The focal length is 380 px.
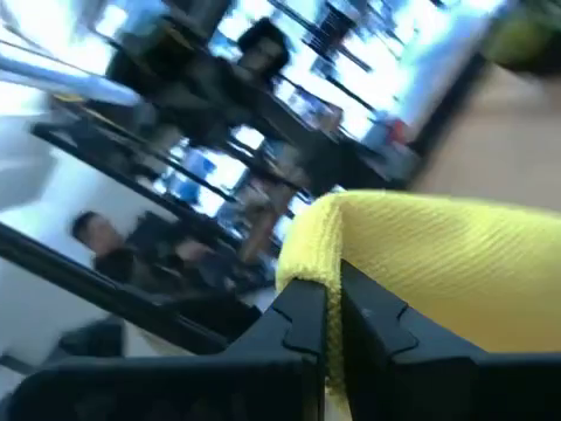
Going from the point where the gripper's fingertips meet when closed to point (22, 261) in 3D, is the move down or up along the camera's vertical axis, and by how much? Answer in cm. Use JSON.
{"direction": "down", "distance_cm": 5.6}

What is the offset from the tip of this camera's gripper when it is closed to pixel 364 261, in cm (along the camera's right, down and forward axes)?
(1.1, -0.2, 1.1)

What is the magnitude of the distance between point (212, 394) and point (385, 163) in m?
0.61

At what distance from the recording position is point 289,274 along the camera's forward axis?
0.10 m

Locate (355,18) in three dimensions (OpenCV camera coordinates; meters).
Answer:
(0.636, -1.611, 3.139)

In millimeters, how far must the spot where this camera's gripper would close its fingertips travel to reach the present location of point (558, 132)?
369

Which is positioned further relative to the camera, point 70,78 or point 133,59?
point 70,78

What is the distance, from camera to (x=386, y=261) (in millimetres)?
121

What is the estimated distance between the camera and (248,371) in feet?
0.11

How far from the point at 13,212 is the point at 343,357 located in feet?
12.39

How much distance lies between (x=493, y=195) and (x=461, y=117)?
0.21 metres

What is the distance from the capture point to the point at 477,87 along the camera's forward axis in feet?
1.84

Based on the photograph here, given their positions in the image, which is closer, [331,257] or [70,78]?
[331,257]

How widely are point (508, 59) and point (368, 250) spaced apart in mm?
389

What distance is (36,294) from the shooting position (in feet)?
12.08

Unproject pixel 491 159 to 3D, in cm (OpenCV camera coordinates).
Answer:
(24.9, -6.0, 43.3)

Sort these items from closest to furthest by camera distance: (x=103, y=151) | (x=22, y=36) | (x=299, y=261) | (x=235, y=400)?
(x=235, y=400) < (x=299, y=261) < (x=22, y=36) < (x=103, y=151)

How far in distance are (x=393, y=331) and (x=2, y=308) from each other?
15.033 ft

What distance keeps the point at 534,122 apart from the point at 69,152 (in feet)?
11.10

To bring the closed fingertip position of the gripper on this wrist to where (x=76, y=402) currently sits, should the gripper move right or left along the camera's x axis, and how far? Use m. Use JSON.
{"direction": "left", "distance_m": 0.035}

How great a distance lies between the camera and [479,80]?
56.2 centimetres

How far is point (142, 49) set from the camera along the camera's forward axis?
378mm

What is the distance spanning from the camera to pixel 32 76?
2388 mm

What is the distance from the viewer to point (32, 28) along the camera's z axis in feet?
8.21

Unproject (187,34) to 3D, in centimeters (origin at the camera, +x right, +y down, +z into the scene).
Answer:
(-9.0, -17.2, 37.4)

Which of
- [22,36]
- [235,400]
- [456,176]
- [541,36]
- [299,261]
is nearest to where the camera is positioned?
[235,400]

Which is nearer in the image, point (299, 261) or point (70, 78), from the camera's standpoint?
point (299, 261)
